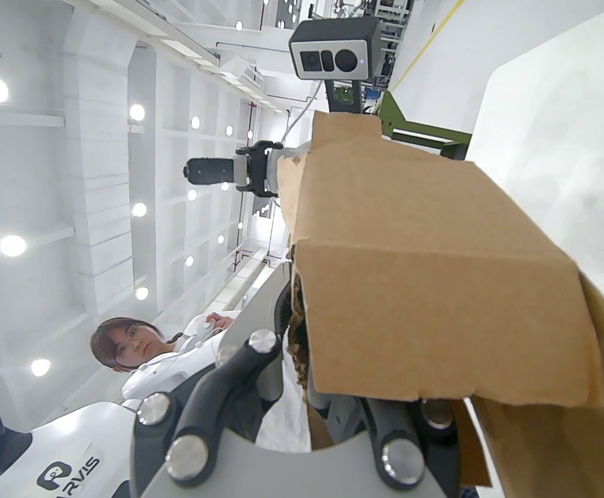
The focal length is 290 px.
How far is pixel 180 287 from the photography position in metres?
5.966

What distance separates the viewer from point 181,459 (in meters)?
0.054

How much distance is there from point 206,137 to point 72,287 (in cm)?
353.2

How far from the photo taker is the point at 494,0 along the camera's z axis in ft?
5.496

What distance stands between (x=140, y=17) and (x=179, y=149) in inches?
80.37

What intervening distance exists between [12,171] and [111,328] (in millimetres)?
3851

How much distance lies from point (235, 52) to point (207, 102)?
3.969 ft

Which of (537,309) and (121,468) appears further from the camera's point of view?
(121,468)

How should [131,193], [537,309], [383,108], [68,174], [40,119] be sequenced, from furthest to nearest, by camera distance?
1. [131,193]
2. [68,174]
3. [40,119]
4. [383,108]
5. [537,309]

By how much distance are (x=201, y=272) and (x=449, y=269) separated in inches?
271.20

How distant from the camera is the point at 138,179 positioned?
4707 millimetres

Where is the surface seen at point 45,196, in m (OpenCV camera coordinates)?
(-3.297, -0.680, 3.609)

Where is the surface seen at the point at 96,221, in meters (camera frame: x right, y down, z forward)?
(-2.921, -0.392, 4.056)

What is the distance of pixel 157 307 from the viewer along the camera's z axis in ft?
17.407

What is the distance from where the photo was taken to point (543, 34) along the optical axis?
1.175 m

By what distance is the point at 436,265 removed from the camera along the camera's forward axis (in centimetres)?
6.9

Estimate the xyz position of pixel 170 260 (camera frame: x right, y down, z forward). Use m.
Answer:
(-2.524, 0.217, 5.504)

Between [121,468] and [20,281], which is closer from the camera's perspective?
[121,468]

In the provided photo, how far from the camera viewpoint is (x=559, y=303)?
2.40 inches

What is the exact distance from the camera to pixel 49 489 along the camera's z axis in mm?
274

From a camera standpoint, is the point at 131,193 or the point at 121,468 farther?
the point at 131,193

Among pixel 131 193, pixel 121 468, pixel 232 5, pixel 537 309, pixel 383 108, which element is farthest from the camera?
pixel 232 5

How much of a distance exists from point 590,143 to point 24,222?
4876 millimetres
